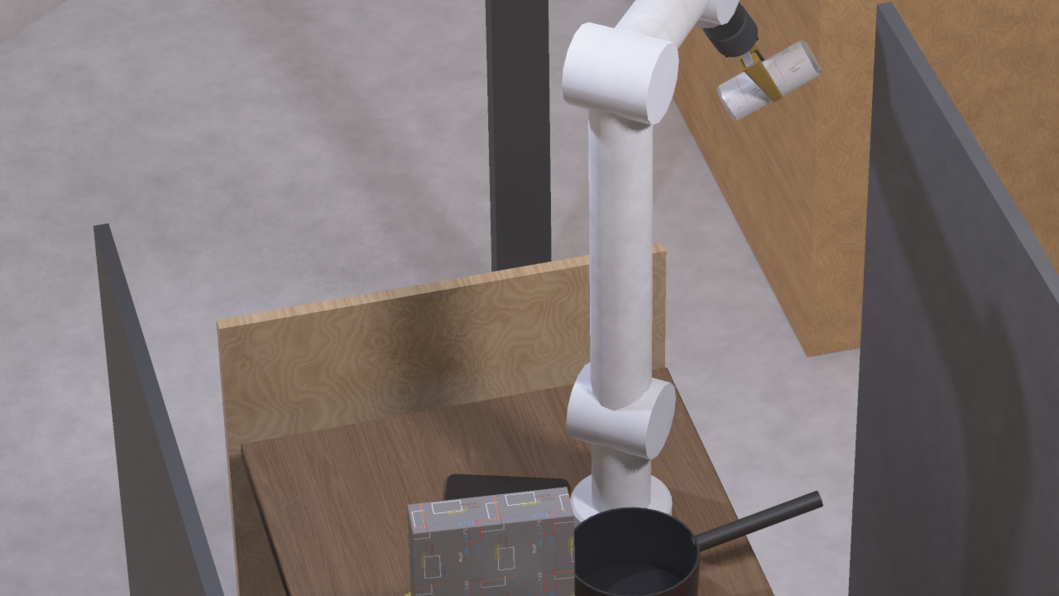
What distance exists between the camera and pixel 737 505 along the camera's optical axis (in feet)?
21.50

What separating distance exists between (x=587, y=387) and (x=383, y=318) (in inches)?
15.22

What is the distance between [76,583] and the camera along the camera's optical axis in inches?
252.83

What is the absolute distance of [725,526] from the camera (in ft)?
16.59

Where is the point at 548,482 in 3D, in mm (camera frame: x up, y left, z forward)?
(-241, -24, 5270)

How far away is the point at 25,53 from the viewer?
7.60 meters

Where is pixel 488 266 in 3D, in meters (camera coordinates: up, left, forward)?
(0.056, 0.072, 7.064)

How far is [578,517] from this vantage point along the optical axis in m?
5.18

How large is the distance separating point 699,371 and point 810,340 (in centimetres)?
19.5

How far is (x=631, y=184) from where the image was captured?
484.2 centimetres

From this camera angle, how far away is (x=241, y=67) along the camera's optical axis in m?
7.56

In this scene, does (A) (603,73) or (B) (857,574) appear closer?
(A) (603,73)

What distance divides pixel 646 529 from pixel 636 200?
1.583 feet

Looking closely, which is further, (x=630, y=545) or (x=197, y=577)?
(x=630, y=545)

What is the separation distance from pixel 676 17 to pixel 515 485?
28.31 inches

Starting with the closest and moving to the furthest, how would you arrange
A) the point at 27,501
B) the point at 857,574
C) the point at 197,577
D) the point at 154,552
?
the point at 197,577 → the point at 154,552 → the point at 857,574 → the point at 27,501

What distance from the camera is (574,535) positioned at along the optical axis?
16.616 feet

